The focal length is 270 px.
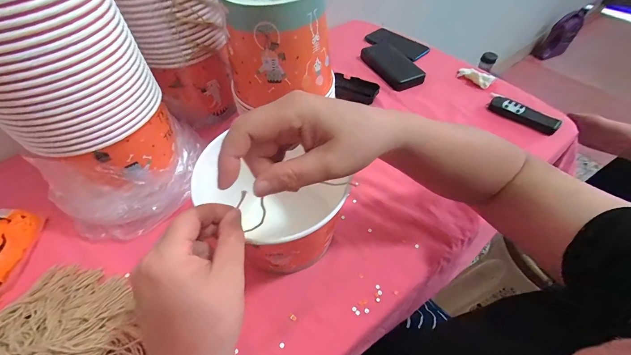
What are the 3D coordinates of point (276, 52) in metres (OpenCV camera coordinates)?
(-0.047, -0.152, 0.333)

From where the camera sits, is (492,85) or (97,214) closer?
(97,214)

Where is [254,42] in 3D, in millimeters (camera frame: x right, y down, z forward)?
(-73, -162, 326)

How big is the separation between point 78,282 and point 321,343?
0.308m

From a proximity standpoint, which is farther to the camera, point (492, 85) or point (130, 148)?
point (492, 85)

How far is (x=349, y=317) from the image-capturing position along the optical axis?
0.319m

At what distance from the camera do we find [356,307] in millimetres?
324

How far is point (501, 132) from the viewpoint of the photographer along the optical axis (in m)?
0.522

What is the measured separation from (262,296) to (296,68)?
29.1 centimetres

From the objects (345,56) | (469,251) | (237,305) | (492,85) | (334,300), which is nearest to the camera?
(237,305)

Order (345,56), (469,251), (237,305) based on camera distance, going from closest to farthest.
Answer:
(237,305), (469,251), (345,56)

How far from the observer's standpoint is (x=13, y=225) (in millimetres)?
362

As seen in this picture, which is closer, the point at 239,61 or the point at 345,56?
the point at 239,61

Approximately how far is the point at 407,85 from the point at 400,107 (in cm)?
6.9

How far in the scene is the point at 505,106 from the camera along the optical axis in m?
0.511

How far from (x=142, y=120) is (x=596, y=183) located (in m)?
1.359

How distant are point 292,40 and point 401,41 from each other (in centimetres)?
47.1

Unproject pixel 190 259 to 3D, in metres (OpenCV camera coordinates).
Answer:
(-0.081, 0.053, 0.176)

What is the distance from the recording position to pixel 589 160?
4.028 feet

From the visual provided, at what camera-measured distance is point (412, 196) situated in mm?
413

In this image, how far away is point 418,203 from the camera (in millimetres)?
407

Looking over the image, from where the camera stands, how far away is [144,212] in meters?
0.377

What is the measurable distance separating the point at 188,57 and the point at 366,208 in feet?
1.144
